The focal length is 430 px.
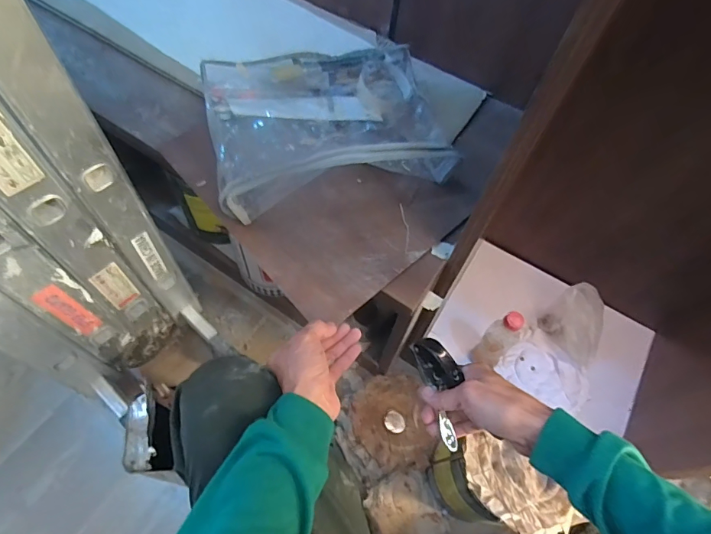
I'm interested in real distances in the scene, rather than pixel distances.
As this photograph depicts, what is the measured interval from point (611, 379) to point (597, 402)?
60 millimetres

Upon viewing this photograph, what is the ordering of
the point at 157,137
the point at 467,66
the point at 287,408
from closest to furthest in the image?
1. the point at 287,408
2. the point at 157,137
3. the point at 467,66

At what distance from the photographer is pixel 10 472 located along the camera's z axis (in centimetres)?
77.0

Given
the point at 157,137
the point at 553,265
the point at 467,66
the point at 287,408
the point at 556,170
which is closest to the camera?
the point at 287,408

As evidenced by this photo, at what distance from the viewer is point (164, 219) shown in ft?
3.13

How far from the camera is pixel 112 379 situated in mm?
794

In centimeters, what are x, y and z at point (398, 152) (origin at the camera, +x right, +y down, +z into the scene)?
(5.5, -14.5, 54.1)

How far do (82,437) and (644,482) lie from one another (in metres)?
0.88

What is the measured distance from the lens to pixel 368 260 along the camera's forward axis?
0.55 meters

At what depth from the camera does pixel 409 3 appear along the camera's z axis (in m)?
0.69

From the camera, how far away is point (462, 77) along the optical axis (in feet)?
2.36

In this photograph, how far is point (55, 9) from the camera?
2.406 feet

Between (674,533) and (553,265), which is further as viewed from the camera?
(553,265)

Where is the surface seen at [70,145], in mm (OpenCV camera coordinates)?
(-311, -133, 466)

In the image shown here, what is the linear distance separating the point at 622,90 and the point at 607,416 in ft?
1.85

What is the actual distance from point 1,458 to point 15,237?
1.833 feet

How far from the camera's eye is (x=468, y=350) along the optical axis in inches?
32.66

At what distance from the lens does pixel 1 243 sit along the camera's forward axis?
46.9 cm

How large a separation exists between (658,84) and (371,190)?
1.426ft

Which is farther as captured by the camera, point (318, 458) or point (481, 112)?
point (481, 112)

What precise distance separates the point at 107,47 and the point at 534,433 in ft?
2.78

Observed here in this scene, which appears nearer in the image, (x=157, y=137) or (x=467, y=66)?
(x=157, y=137)

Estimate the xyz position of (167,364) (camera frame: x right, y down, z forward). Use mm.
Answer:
(-375, 195, 850)
